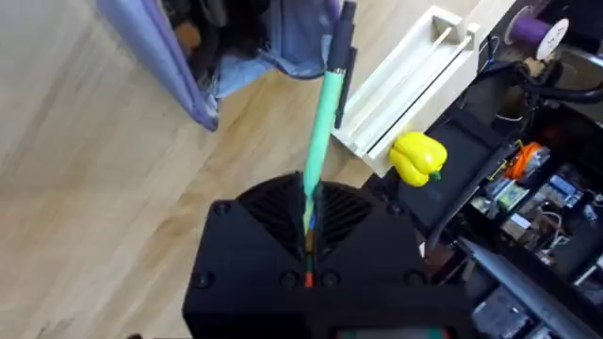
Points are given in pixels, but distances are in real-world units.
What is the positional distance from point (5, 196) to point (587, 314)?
12.325 ft

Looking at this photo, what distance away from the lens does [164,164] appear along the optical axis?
297 millimetres

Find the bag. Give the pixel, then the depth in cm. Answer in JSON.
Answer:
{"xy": [161, 56], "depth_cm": 15.8}

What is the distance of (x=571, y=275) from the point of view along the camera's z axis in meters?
3.059

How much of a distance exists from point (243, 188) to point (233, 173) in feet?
0.105

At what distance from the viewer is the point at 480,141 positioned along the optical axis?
3.977 ft

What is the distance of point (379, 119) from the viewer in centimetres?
40.4

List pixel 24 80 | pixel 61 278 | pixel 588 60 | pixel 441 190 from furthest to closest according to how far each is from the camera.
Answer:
pixel 588 60
pixel 441 190
pixel 61 278
pixel 24 80

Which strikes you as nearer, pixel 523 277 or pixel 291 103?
pixel 291 103

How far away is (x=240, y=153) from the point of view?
347mm

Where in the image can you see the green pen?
[324,112]

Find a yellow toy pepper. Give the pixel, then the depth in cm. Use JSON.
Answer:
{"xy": [418, 156], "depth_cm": 38.5}

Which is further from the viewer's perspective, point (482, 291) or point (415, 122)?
point (482, 291)

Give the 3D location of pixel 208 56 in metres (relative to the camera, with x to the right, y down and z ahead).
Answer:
(-0.063, -0.070, 0.223)

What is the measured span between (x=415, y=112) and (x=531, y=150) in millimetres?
3713

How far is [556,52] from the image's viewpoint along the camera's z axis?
125.22 inches

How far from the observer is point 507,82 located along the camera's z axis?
84.44 inches

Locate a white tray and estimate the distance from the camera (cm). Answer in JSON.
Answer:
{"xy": [414, 85], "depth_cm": 40.6}

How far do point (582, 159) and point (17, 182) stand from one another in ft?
13.127

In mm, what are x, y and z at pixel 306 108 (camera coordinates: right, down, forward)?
(1, -60, 367)

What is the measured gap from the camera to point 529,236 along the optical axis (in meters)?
3.298
